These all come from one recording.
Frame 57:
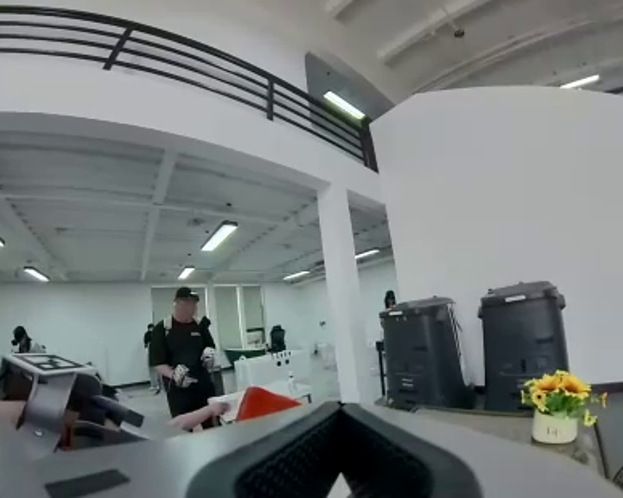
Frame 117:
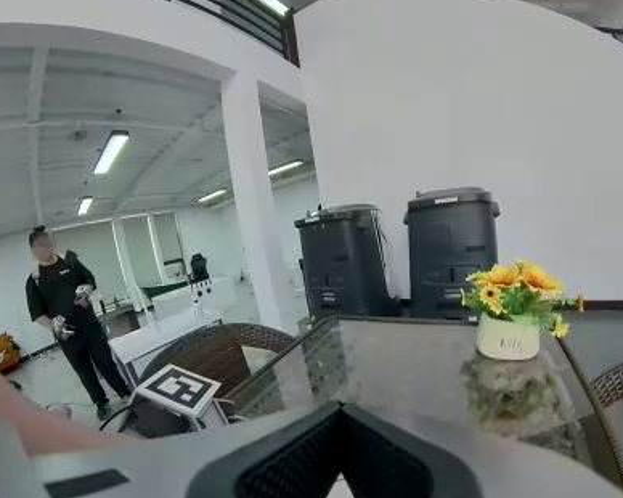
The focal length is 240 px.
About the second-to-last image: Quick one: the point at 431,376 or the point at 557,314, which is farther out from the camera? The point at 431,376 is deeper.
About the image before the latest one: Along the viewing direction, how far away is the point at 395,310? Depth: 5.7 feet.
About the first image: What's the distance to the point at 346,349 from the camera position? Roughly 6.4 feet.
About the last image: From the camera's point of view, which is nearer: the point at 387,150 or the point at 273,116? Pretty sure it's the point at 387,150.
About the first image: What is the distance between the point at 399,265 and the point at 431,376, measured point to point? Close to 4.6 feet.
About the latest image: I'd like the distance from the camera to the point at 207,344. Somewhere near 2.3 feet.
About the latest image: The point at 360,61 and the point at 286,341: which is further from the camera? The point at 360,61 is farther.
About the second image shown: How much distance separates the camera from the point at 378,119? Its depth is about 6.7 feet.
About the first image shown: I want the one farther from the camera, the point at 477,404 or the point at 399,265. Looks like the point at 399,265.
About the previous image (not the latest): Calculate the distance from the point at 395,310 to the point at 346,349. 1.9 feet or so.
